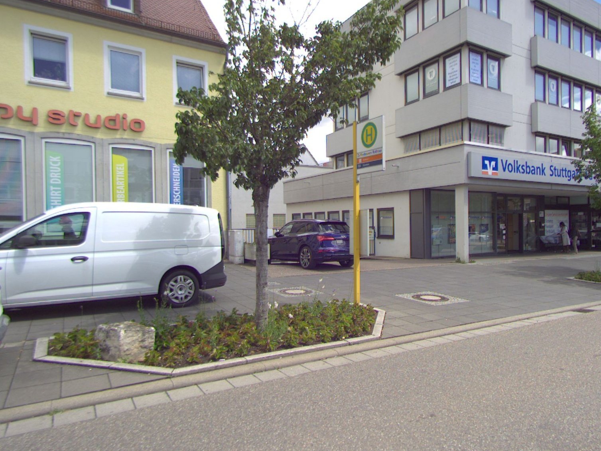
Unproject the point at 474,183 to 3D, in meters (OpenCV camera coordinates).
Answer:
(7.42, -1.70, 16.45)

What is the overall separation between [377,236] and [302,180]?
7689mm

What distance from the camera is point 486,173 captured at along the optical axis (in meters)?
15.2

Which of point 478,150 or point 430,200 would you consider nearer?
point 478,150

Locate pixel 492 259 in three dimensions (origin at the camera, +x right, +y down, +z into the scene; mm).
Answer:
(7448, 1265, 14955)

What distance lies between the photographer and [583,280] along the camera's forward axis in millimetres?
10771

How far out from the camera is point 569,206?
23.2 m

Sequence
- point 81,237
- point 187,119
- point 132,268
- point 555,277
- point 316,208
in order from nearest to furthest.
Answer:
point 187,119
point 132,268
point 81,237
point 555,277
point 316,208

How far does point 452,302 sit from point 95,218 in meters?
6.76

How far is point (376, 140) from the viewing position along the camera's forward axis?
675 cm

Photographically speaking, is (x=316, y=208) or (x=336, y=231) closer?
(x=336, y=231)

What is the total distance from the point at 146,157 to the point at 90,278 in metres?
8.16

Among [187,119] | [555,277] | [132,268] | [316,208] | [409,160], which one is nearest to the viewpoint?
[187,119]

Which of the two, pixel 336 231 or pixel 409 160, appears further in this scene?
pixel 409 160

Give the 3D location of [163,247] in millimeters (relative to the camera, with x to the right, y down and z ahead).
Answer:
(-2389, 369, 6959)

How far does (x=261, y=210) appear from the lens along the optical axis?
5.53 m

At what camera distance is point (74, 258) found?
6.28 metres

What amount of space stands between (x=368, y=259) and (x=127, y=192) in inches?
345

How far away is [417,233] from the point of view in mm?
17018

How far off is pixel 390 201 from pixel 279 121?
1408 cm

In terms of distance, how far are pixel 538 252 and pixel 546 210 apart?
5.17 meters

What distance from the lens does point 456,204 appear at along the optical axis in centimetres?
1512

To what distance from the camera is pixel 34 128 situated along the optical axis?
11.9 m
